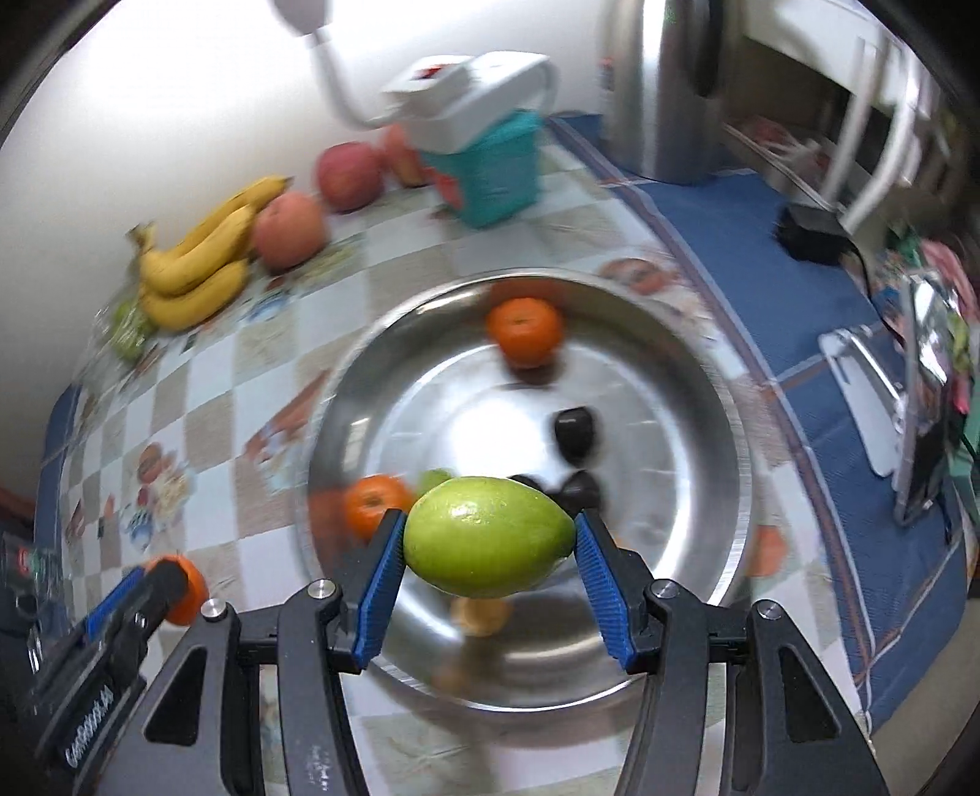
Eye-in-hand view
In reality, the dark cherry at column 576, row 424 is 2.1 cm wide.
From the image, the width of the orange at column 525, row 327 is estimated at 3.8 cm.
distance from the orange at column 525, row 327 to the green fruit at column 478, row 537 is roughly 12.5 cm
